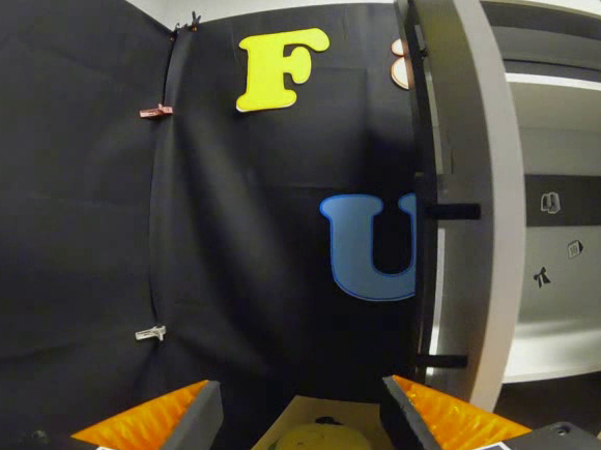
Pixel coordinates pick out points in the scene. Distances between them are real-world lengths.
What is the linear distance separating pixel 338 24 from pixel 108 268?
1.039 m

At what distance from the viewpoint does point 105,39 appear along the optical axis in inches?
25.34

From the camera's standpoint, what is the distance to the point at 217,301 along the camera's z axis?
91.9cm

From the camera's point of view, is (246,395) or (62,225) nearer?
(62,225)

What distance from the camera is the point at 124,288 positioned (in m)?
0.751

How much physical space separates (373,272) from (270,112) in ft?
1.916

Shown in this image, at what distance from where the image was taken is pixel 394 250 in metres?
0.837

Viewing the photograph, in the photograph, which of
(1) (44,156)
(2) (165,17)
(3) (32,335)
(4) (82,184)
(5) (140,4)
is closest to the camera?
(3) (32,335)

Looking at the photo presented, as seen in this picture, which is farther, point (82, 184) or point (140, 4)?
point (140, 4)

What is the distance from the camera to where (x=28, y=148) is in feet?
1.600

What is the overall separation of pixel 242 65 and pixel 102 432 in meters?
1.056

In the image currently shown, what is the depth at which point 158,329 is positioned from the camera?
83.4cm

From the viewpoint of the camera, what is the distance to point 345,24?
859mm

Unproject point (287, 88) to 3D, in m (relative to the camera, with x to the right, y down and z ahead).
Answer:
(-0.037, -0.453, 0.892)

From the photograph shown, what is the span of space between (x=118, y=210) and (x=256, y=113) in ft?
1.612

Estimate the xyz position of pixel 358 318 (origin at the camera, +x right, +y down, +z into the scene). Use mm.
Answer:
(157, 289, 863)

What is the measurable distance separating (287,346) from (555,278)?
2.397ft

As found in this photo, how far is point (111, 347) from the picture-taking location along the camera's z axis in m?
0.673

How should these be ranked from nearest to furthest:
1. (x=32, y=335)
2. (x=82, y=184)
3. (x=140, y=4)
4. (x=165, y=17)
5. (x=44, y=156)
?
(x=32, y=335)
(x=44, y=156)
(x=82, y=184)
(x=140, y=4)
(x=165, y=17)

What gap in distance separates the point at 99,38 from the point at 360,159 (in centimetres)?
81.3

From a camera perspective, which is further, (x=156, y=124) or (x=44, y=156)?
(x=156, y=124)

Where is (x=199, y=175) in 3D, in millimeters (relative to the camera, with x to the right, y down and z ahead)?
(-291, -163, 913)

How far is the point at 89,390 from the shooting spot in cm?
57.0
